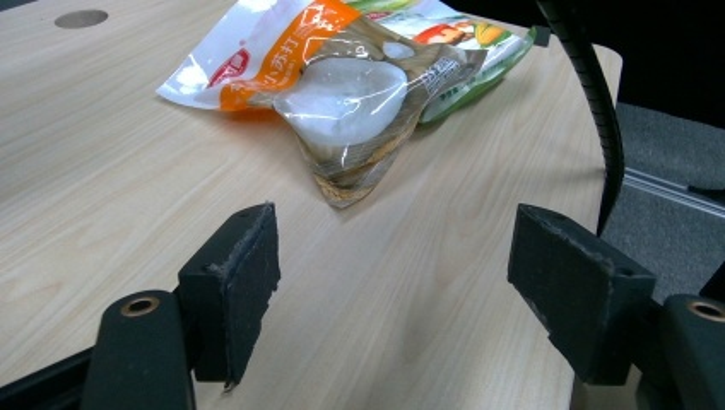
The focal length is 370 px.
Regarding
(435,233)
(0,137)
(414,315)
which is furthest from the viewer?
(0,137)

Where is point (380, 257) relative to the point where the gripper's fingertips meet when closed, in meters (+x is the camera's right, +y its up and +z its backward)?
(0.000, -0.021, -0.090)

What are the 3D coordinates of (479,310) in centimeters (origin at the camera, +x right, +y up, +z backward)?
(5.8, -5.2, -18.5)

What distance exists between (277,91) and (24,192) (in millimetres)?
168

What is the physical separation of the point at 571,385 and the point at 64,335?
0.231 m

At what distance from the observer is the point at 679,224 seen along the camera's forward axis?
1077mm

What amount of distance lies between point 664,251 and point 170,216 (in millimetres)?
1240

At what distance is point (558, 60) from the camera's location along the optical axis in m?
0.362

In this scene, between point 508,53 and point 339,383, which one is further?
point 508,53

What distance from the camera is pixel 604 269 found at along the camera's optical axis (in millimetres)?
70

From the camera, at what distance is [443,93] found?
0.831 ft

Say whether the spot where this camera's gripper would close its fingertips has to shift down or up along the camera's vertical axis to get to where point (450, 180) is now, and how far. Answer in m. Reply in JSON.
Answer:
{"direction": "up", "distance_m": 0.024}

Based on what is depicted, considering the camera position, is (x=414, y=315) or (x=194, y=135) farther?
(x=194, y=135)

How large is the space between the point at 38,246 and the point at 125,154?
0.257 feet

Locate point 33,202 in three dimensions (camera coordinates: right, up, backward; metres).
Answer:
(-0.198, 0.002, -0.221)

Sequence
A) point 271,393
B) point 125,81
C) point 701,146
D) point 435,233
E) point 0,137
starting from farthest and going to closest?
point 701,146
point 125,81
point 0,137
point 435,233
point 271,393

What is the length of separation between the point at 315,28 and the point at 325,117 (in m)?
0.095

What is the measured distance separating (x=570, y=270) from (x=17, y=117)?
1.208ft

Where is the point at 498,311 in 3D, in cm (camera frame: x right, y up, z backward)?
(6.8, -5.3, -18.5)

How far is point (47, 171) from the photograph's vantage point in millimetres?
239

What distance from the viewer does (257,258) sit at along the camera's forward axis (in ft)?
0.283

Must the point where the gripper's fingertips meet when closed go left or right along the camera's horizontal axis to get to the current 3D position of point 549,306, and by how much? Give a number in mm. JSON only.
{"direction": "right", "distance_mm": 35}

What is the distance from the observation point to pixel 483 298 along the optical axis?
0.621ft

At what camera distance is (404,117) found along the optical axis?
0.238 meters

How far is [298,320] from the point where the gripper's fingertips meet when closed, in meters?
0.090

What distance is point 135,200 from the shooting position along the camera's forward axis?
0.737ft

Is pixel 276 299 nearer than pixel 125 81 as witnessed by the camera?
Yes
